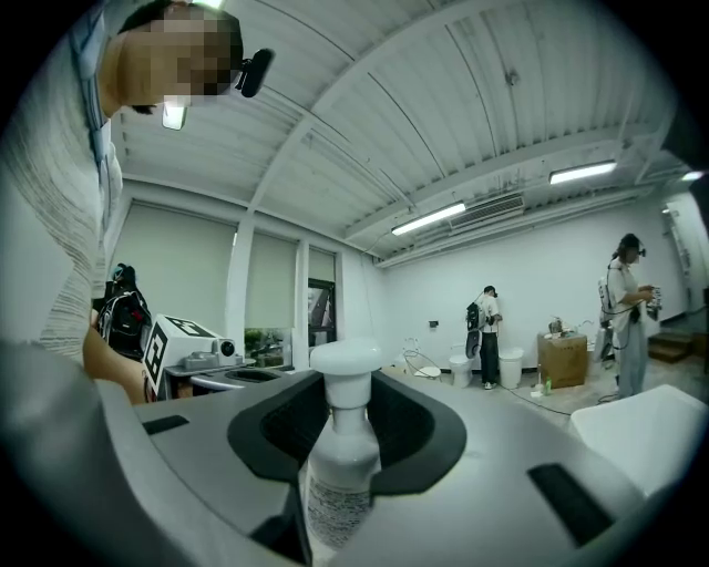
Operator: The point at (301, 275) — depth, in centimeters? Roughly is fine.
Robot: 243
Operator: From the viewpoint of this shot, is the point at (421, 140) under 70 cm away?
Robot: No
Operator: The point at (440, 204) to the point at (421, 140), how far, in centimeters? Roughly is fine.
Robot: 118
